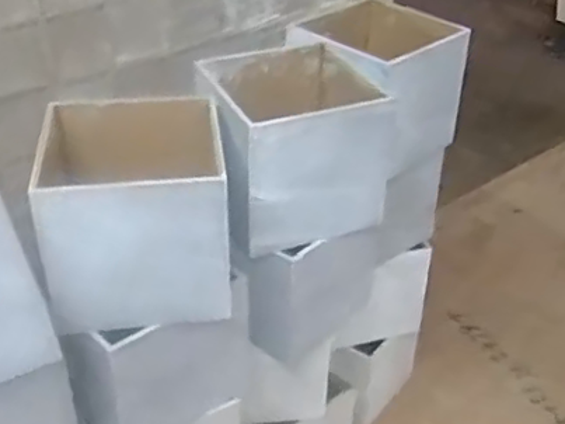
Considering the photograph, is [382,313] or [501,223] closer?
[382,313]

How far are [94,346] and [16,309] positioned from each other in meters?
0.083

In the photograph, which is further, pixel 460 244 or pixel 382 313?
pixel 460 244

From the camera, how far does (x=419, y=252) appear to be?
760 millimetres

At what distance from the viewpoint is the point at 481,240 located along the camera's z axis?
3.696 ft

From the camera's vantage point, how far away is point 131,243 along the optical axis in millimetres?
462

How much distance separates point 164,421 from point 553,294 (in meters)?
0.669

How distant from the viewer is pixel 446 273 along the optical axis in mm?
1061

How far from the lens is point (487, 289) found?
3.421 feet

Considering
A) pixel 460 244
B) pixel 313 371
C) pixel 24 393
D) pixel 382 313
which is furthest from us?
pixel 460 244

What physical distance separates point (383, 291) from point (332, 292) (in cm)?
14.6

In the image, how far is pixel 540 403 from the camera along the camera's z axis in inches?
34.24

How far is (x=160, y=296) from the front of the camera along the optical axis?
48.6cm

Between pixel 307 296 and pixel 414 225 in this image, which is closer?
pixel 307 296

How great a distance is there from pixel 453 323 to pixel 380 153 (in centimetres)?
48.8

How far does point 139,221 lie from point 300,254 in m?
0.154

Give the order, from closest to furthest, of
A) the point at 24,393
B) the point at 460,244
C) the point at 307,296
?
1. the point at 24,393
2. the point at 307,296
3. the point at 460,244

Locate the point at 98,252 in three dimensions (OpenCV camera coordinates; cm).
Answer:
(-10.8, 2.4, 46.3)

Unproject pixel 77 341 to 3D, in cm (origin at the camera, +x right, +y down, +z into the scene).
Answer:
(-12.9, 8.2, 49.5)

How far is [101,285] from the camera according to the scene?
1.554 ft

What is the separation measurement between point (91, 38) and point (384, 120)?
31.72 inches

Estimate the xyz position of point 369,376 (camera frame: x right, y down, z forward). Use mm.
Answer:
(88, 167, 786)

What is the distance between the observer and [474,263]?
1.084 m
